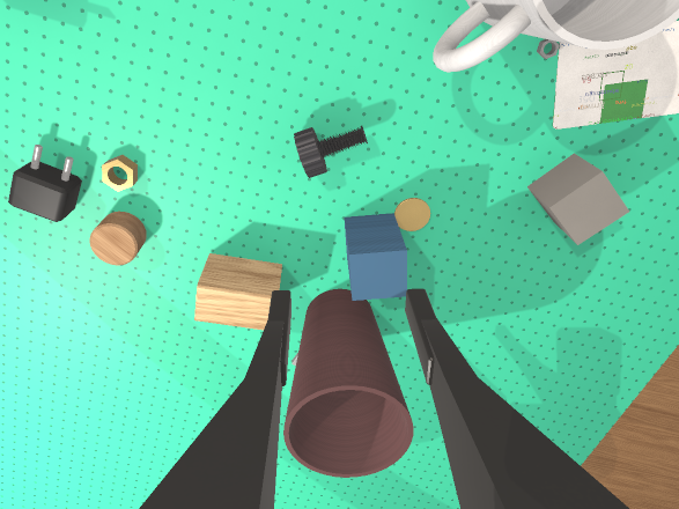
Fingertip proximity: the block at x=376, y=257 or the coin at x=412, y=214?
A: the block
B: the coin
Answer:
A
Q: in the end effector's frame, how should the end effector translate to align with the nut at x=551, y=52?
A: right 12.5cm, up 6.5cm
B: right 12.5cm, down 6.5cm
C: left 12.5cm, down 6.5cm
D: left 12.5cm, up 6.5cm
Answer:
A
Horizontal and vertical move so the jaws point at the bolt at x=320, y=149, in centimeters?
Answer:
Left 0.7cm, up 1.2cm.
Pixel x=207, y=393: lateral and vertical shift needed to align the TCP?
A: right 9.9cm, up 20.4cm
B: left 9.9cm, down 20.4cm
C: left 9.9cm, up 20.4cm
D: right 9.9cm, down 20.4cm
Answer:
B
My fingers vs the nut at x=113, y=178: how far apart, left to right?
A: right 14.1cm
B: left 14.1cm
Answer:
B
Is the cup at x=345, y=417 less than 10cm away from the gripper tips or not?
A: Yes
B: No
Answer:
B
